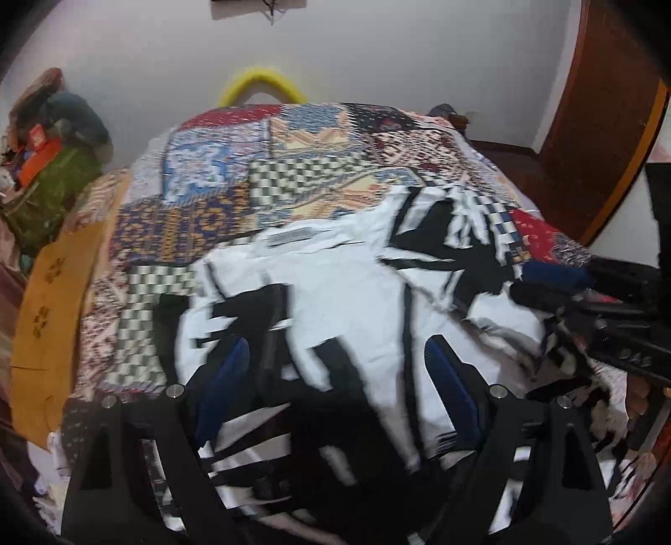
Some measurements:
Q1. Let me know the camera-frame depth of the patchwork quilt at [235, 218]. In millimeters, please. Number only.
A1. 358

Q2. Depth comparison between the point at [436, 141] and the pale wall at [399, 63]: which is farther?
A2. pale wall at [399, 63]

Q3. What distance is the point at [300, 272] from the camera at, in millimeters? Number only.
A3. 230

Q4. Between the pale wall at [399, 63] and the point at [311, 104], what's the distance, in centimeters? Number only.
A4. 94.1

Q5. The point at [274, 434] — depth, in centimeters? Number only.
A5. 15.0

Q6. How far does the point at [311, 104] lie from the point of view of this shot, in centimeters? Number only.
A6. 50.9

